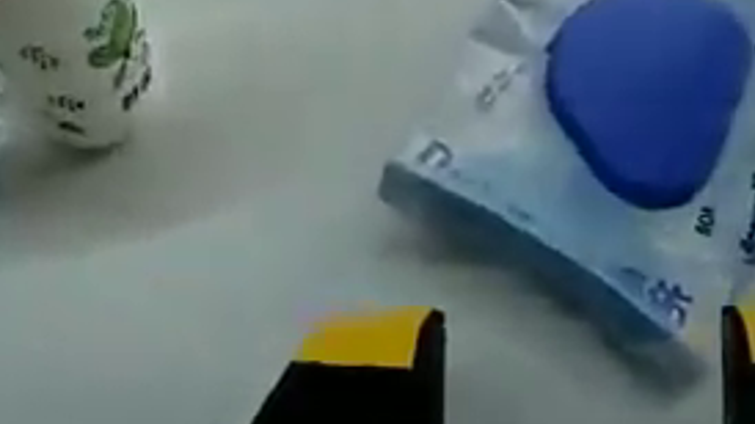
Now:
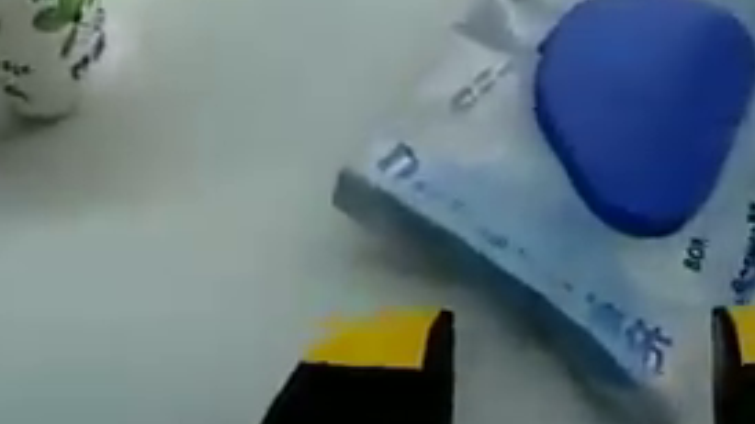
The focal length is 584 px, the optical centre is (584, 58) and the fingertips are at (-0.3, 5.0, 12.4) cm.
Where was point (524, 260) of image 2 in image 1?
[551, 233]
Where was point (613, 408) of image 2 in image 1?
[640, 362]
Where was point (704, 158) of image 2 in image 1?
[706, 135]
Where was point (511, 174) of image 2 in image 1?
[532, 161]
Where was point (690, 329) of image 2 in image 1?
[706, 289]
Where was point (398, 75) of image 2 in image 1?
[424, 81]
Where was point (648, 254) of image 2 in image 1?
[662, 223]
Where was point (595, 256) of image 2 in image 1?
[613, 228]
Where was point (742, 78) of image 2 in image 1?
[737, 61]
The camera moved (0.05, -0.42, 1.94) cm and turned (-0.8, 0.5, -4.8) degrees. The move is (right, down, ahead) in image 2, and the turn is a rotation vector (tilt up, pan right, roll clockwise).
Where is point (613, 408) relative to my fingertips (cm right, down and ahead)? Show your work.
Same point in image 1: (640, 362)
Lens distortion: too large to triangulate
Depth by eye ≈ 13.0 cm
Right of the camera ≈ 0.7 cm
Down from the camera ≈ 9.0 cm
Offset = (right, down, depth) − fingertips = (0.7, 9.0, 13.0) − (-0.3, 5.0, 12.4) = (1.0, 4.0, 0.6) cm
Is that point where the fingertips would close? no
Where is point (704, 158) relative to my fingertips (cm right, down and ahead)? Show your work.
Same point in image 1: (706, 135)
Lens distortion: small
With the camera's turn undone = (706, 135) rotated by (0.8, -0.5, 4.8) degrees = (694, 136)
Parallax in y = 136 − 158 = -22 px
Pixels from centre = 136 − 58 = 78 px
Depth = (focal length × move down − pixels from centre × move ahead) ÷ parallax = (584 × (-0.42) − 78 × 1.94) ÷ (-22) = (-245.28 − 151.32) ÷ (-22) = -396.6 ÷ (-22) = 18.0 cm
Right of the camera ≈ 3.8 cm
Down from the camera ≈ 3.2 cm
Offset = (right, down, depth) − fingertips = (3.8, 3.2, 18.0) − (-0.3, 5.0, 12.4) = (4.1, -1.8, 5.6) cm
Is that point where the fingertips would close? no
